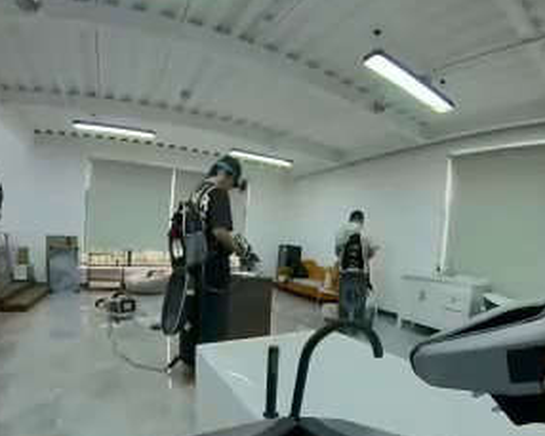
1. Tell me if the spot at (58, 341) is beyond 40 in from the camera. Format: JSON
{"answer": true}
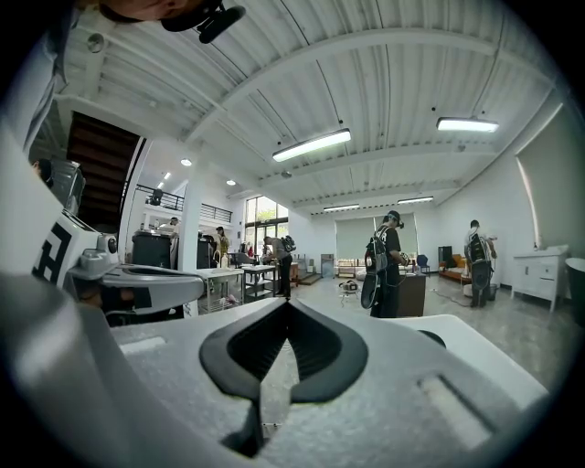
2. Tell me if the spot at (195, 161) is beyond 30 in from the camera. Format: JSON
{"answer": true}
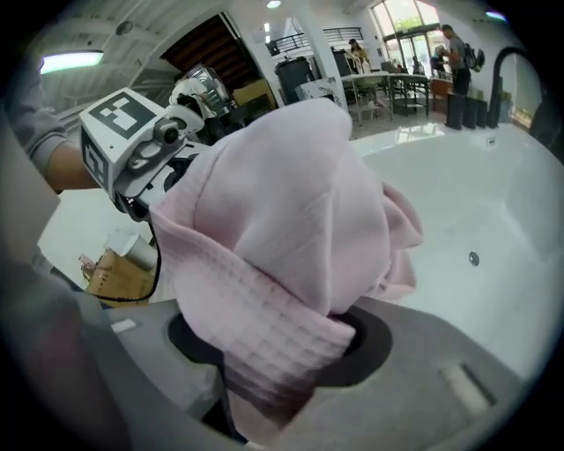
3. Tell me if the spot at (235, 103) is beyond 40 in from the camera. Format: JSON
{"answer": true}
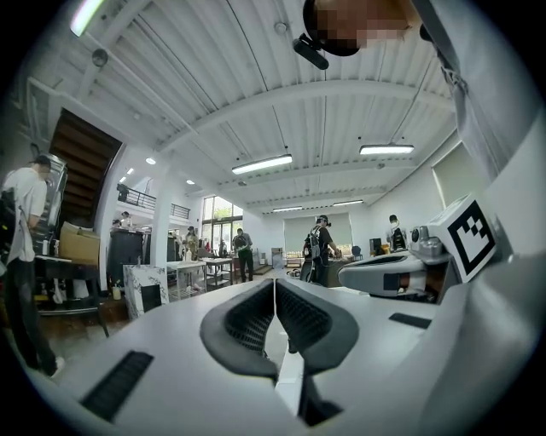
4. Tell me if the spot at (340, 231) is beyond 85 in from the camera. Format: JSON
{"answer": true}
